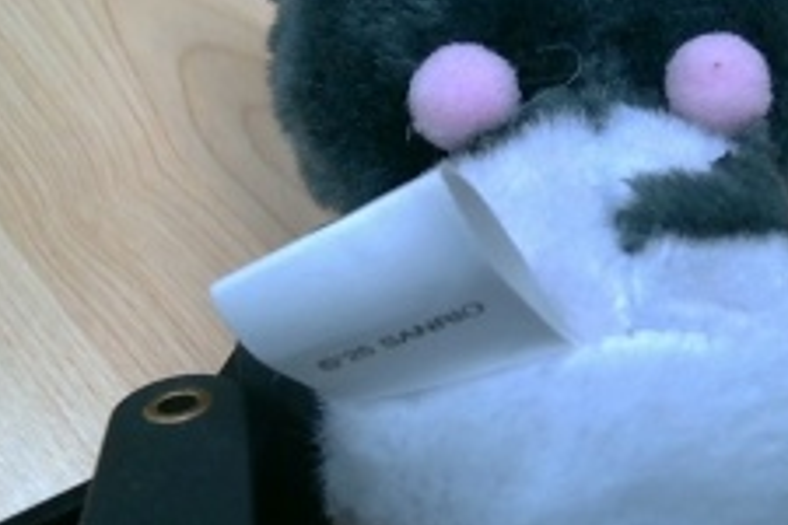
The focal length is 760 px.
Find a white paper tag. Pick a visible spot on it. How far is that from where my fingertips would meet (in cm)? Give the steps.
Where the fingertips would meet: pixel (562, 303), depth: about 11.2 cm
White paper tag: pixel (394, 306), depth: about 6.0 cm
Ahead = object depth - fingertip depth = 6.0 - 11.2 = -5.2 cm
Right of the fingertips: about -1.7 cm
Down from the fingertips: about -0.4 cm
Distance = sqrt(ahead^2 + right^2 + down^2) = sqrt((-5.2)^2 + (-1.7)^2 + (-0.4)^2) = 5.5 cm
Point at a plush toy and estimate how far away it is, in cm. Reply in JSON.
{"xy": [611, 505], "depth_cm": 5.9}
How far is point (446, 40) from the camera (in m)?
0.069
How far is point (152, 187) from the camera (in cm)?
13.5
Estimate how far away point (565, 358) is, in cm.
6.1
